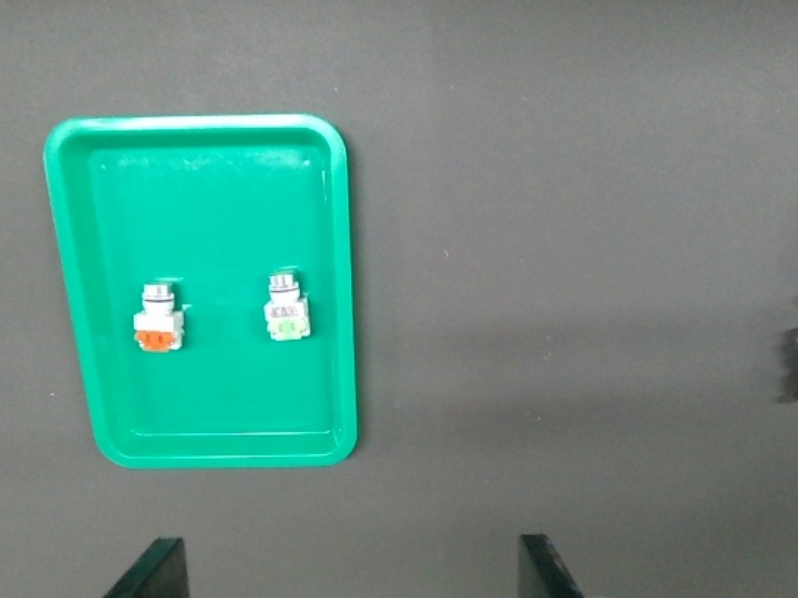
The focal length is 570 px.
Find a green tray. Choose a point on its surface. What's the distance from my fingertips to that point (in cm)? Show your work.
Where the fingertips would meet: at (355, 574), depth ≈ 16.4 cm
Green tray: at (212, 204), depth ≈ 53.3 cm
Forward = object depth − fingertip depth = 53.3 − 16.4 = 36.9 cm
Right of the fingertips ≈ -15.7 cm
Down from the fingertips ≈ -20.7 cm
Distance = √(forward² + right² + down²) = √(36.9² + (-15.7)² + (-20.7)²) = 45.1 cm
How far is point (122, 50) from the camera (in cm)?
49.6
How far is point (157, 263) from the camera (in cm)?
54.9
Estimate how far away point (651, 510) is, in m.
0.626
